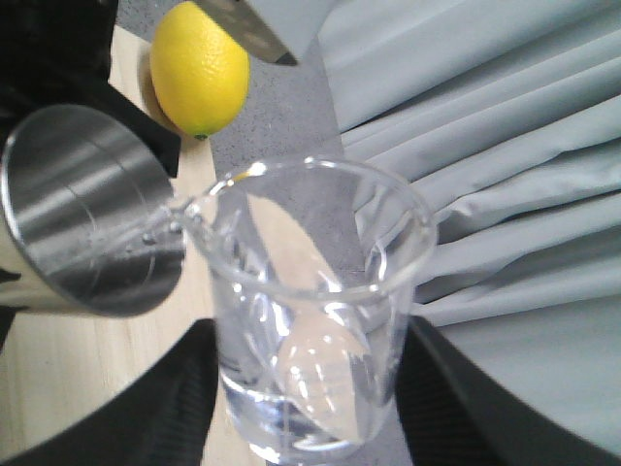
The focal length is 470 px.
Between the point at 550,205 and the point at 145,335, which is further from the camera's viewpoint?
the point at 550,205

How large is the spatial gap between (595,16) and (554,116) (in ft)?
0.427

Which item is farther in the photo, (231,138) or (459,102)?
(459,102)

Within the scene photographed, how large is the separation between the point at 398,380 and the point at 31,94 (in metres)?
0.120

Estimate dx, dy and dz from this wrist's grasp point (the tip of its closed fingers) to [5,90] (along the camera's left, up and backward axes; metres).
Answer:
(0.077, 0.064, -0.001)

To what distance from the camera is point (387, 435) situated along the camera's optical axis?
528 mm

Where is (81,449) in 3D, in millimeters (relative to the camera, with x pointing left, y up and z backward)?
(31, -30, -64)

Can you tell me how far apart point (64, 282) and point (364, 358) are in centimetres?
6.3

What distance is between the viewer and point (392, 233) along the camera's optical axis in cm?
10.0

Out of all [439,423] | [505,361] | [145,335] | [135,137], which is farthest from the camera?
[505,361]

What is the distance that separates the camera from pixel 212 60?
0.944 feet

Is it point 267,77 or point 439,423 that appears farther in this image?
point 267,77

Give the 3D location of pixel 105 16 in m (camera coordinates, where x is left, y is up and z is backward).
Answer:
(0.053, 0.052, -0.121)

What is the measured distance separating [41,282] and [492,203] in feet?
1.707

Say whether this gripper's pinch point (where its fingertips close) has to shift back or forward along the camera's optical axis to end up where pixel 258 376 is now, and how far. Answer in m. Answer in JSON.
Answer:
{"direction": "back", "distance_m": 0.020}

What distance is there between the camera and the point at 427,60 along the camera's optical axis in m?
0.623

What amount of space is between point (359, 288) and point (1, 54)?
10.2 centimetres

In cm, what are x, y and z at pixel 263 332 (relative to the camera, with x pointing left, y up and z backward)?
(1.0, -2.1, -9.2)

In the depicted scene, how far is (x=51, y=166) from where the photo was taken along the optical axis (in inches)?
3.88

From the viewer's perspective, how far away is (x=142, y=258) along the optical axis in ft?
0.367

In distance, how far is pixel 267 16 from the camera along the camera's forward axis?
0.354ft

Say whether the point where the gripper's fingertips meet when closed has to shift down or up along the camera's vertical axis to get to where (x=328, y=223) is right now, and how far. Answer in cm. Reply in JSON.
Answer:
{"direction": "up", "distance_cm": 3.1}

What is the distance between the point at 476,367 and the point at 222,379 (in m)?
0.058

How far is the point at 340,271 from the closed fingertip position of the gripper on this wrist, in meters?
0.021

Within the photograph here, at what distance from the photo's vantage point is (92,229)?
0.353ft

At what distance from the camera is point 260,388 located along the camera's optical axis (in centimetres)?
9.9

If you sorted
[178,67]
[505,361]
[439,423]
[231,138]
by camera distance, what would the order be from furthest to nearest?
[505,361] → [231,138] → [178,67] → [439,423]
